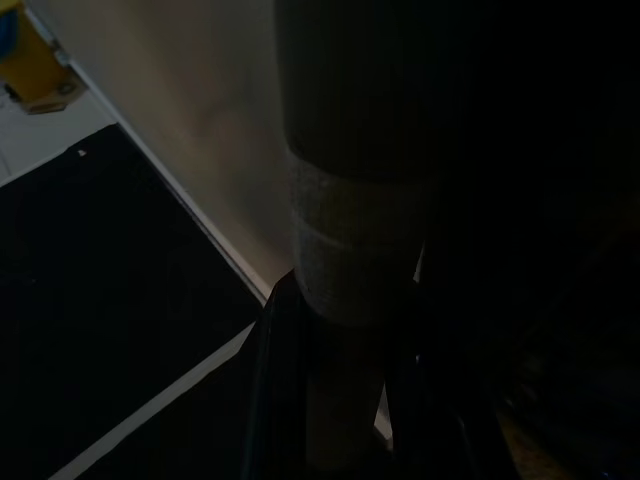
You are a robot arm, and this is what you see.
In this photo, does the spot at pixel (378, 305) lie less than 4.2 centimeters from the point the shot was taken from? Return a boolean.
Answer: false
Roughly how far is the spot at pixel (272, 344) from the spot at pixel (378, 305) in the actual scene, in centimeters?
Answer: It comes to 2.0 centimeters.
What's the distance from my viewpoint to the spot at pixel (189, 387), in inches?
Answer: Somewhere near 27.0 inches.
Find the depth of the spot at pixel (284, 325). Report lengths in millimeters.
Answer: The camera is 70 millimeters from the spot at pixel (284, 325).
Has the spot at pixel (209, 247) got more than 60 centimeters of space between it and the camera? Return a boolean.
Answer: true
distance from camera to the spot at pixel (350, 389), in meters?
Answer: 0.090 meters, roughly.
